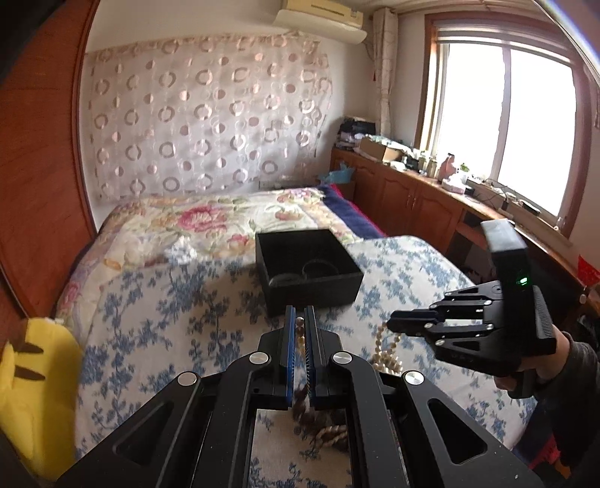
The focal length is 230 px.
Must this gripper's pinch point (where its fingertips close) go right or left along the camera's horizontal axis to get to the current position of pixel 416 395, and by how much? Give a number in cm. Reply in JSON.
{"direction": "right", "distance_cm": 3.7}

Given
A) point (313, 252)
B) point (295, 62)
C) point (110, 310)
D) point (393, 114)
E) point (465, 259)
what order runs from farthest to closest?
point (393, 114) → point (295, 62) → point (465, 259) → point (313, 252) → point (110, 310)

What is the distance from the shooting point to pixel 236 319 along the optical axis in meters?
0.285

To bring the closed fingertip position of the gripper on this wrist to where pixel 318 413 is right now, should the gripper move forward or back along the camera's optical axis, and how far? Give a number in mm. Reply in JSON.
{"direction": "forward", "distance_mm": 60}

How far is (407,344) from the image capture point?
0.269 m

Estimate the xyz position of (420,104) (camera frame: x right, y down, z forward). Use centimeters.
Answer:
(107.6, -134.1, 151.7)

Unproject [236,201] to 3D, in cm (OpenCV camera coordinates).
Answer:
(-37.3, -32.0, 130.5)

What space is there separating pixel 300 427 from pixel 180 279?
27.6 cm

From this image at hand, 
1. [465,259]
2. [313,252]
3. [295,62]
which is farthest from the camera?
[295,62]

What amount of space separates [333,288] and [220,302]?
15.6 cm

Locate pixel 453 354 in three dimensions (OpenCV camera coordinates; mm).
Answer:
(128, 83, 149)

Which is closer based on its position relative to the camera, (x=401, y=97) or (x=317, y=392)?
(x=317, y=392)

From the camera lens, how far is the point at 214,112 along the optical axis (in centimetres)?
159.8

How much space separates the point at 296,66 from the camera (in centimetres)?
158.5

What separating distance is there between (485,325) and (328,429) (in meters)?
0.175

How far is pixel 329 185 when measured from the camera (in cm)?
159.6

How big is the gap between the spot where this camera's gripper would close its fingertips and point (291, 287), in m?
0.141

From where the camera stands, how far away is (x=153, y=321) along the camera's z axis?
0.257 meters

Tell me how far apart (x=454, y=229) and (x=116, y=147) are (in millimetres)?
2659

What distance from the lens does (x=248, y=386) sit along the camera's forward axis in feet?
0.213

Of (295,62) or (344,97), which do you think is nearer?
(295,62)

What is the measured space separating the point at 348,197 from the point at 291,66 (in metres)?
1.367

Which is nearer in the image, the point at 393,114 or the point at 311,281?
the point at 311,281

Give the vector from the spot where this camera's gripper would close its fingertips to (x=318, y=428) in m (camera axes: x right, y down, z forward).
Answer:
(0.019, 0.133, 0.048)

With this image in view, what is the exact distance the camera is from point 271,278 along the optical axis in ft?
1.134

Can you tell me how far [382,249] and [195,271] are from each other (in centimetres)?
36.5

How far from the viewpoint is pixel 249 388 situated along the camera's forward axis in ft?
0.211
